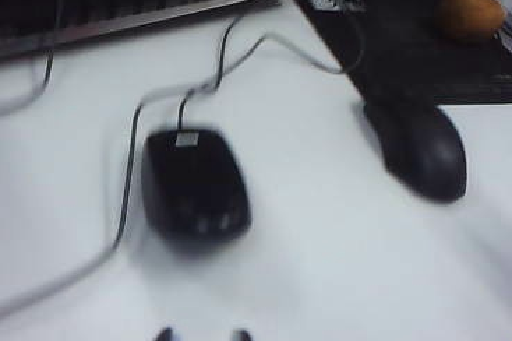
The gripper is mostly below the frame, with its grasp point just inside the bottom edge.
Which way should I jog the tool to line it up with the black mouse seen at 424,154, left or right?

The black mouse seen at 424,154? right.

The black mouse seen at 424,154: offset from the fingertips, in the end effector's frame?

Shift 0.123 m right, 0.194 m down and 0.324 m forward.

